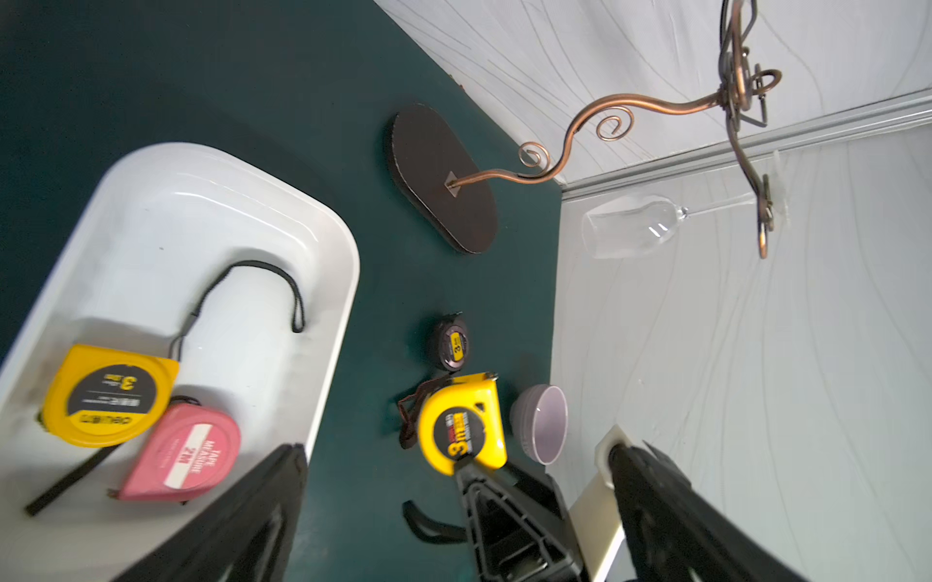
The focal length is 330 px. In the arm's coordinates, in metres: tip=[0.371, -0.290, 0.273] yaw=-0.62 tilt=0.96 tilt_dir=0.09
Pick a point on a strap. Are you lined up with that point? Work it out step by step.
Strap: at (176, 344)
Going straight down, the gripper lands at: (232, 371)
Error right in the picture ≈ -0.036 m
Error up in the picture ≈ 0.023 m
Picture right, in the arm's axes = (cos(yaw), sin(yaw)) = (cos(-0.62), sin(-0.62)) = (0.814, -0.581)
Picture up, in the arm's axes = (-sin(yaw), cos(yaw)) = (0.581, 0.814)
Move = error right × picture right + error up × picture up = -0.036 × (0.814, -0.581) + 0.023 × (0.581, 0.814) = (-0.016, 0.040) m
Target = tip + move = (0.371, -0.290) + (-0.016, 0.040) = (0.355, -0.250) m
Length of the move = √((-0.016)² + 0.040²) = 0.043 m
Lined up (within 0.02 m)? 0.043 ≥ 0.02, so no
